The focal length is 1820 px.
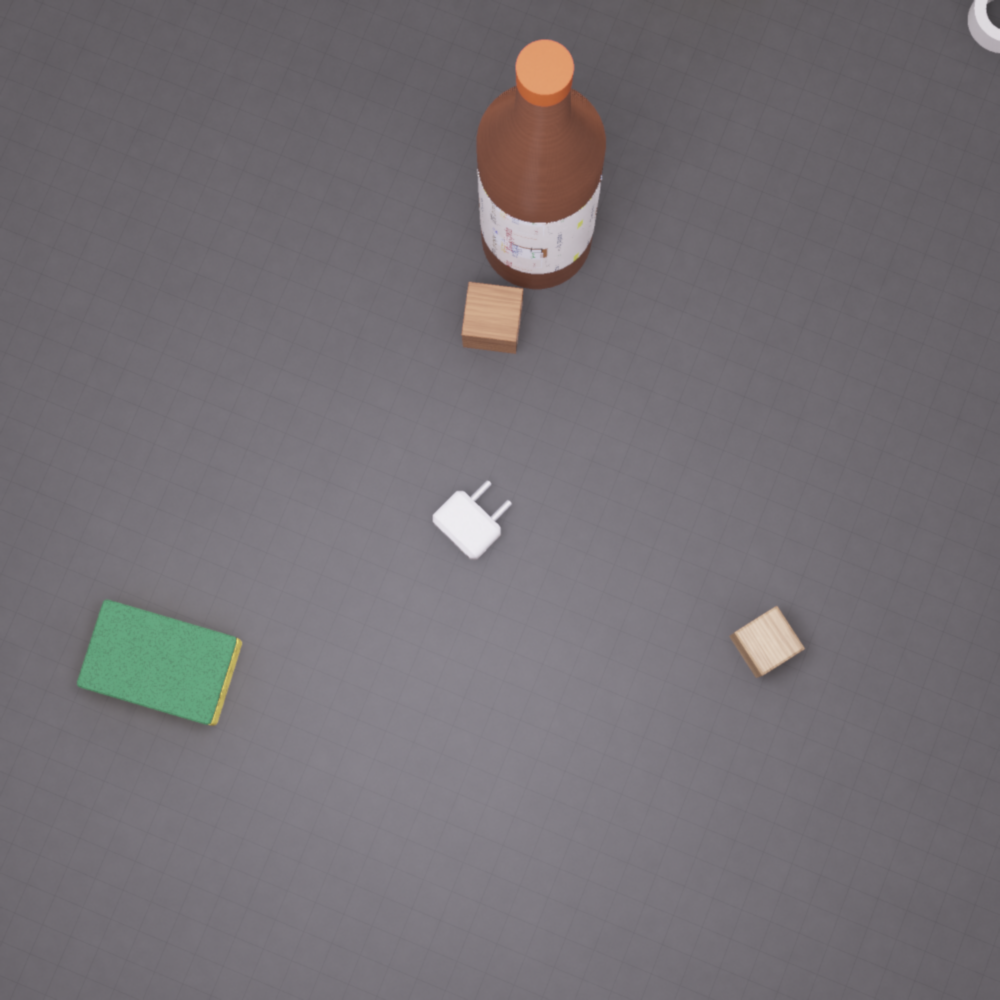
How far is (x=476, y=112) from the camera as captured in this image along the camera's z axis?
1.263m

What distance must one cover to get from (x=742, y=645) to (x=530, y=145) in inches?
14.19

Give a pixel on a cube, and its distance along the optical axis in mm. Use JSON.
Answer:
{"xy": [766, 642], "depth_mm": 1175}

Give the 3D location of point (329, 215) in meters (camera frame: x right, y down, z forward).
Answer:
(-0.117, -0.196, 1.253)

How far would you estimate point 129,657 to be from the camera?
1.180 m

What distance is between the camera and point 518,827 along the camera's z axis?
1.191 meters

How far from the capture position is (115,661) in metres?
1.180

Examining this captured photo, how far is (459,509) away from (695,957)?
0.328m

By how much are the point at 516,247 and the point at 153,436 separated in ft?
0.924

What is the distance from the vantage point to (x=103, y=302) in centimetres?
124.5

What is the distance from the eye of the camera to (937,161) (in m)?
1.256

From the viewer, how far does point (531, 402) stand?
1.233 m

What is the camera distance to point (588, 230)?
3.835ft

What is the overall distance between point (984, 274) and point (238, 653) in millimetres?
566

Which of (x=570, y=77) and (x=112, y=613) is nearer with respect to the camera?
(x=570, y=77)

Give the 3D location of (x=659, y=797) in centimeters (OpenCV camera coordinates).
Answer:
(10.4, 19.5, 119.3)

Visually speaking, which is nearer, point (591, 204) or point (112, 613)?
point (591, 204)

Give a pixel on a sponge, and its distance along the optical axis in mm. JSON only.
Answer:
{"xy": [159, 662], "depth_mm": 1180}

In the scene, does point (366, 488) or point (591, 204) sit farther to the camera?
point (366, 488)
